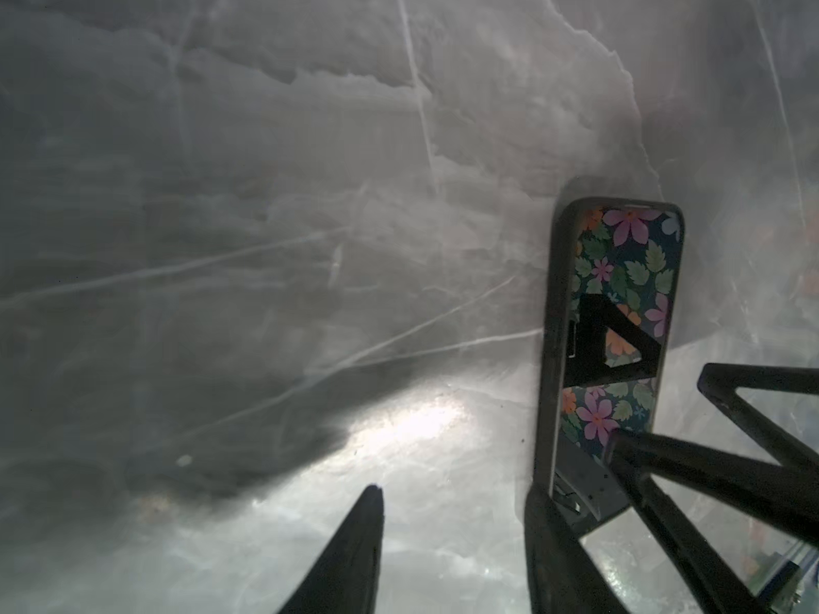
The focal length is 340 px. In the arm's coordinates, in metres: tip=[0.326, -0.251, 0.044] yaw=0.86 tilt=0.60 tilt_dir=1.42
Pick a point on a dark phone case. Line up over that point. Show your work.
Dark phone case: pixel (559, 295)
Spot straight below the gripper: (404, 447)
Error right in the picture: about 0.068 m
Error up in the picture: about 0.047 m
Picture right, in the arm's axes = (cos(yaw), sin(yaw)) = (cos(0.86), sin(0.86)) = (0.652, 0.758)
Picture up, in the arm's axes = (-sin(yaw), cos(yaw)) = (-0.758, 0.652)
Move = error right * picture right + error up * picture up = 0.068 * (0.652, 0.758) + 0.047 * (-0.758, 0.652) = (0.009, 0.082) m
New position = tip + move = (0.326, -0.251) + (0.009, 0.082) = (0.335, -0.169) m
Length of the move = sqrt(0.009^2 + 0.082^2) = 0.082 m
Lined up already (within 0.02 m)? 0.082 >= 0.02, so no
